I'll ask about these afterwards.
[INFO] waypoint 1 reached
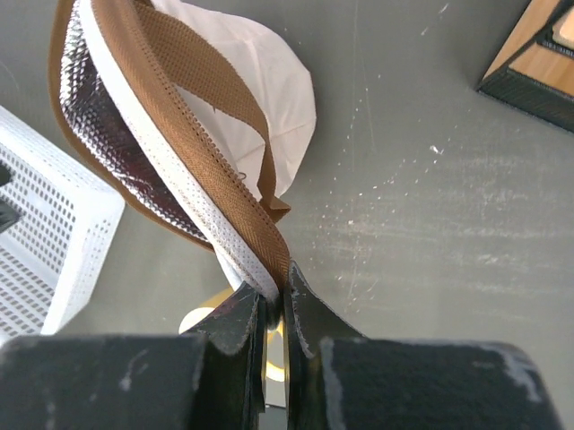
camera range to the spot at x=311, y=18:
344 mm
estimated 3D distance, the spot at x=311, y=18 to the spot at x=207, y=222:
322 mm
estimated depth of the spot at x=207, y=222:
94 mm
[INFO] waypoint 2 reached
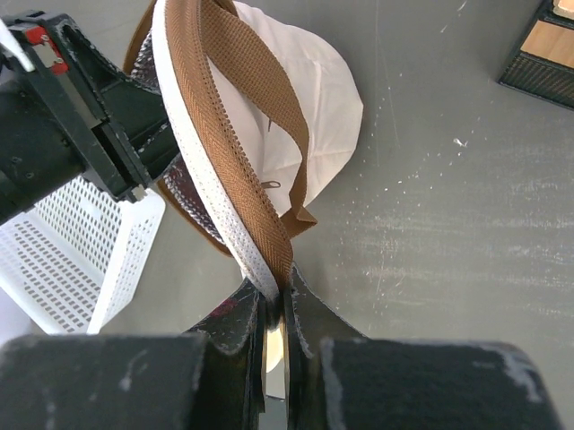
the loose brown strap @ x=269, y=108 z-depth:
185 mm
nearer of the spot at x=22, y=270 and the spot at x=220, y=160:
the spot at x=220, y=160
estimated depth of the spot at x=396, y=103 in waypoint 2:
354 mm
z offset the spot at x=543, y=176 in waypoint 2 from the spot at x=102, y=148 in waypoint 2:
121 mm
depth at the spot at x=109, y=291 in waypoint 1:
505 mm
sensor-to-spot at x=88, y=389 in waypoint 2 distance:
31 mm
